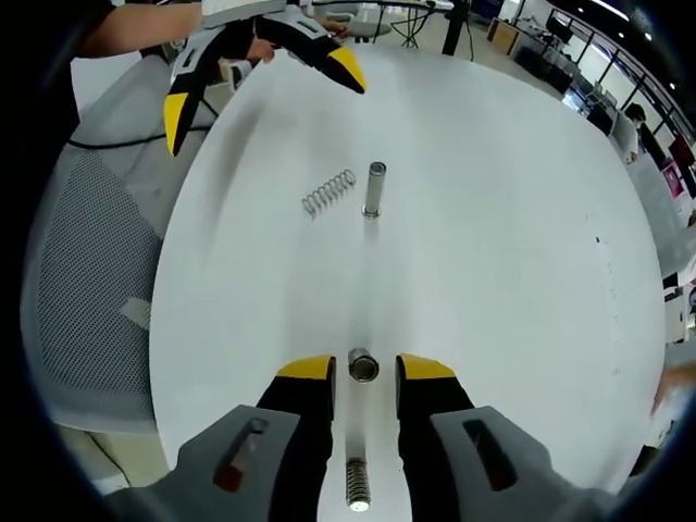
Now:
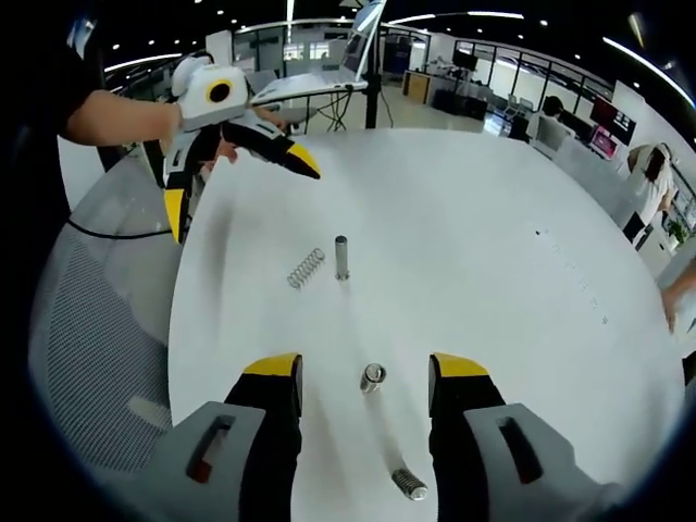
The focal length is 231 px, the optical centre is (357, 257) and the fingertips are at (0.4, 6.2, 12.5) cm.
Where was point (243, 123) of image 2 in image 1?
[281, 19]
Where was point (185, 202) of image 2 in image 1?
[189, 107]
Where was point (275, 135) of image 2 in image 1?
[318, 35]
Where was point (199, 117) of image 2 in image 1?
[223, 13]
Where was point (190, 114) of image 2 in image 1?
[212, 10]
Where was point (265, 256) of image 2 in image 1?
[286, 167]
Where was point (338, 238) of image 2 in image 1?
[375, 165]
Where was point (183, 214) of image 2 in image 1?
[184, 120]
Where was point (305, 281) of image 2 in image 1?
[323, 206]
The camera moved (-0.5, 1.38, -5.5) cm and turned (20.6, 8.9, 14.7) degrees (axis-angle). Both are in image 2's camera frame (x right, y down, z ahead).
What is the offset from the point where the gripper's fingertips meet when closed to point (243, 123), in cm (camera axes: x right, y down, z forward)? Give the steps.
Match in image 1: (281, 19)
Lens distortion: too large to triangulate
Depth by eye ≈ 19.7 cm
Right of the camera ≈ -12.4 cm
Down from the camera ≈ -14.5 cm
From the fingertips = (right, down, depth) - fingertips = (-12.4, -14.5, 19.7) - (0.4, 6.2, 12.5) = (-12.8, -20.7, 7.2) cm
Would the fingertips close on that exact spot? no
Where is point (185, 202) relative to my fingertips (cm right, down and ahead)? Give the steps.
Match in image 1: (189, 107)
Lens distortion: too large to triangulate
Depth by eye ≈ 15.4 cm
Right of the camera ≈ -14.8 cm
Down from the camera ≈ -4.7 cm
From the fingertips = (right, down, depth) - fingertips = (-14.8, -4.7, 15.4) - (0.4, 6.2, 12.5) = (-15.2, -10.9, 2.9) cm
Would the fingertips close on that exact spot? no
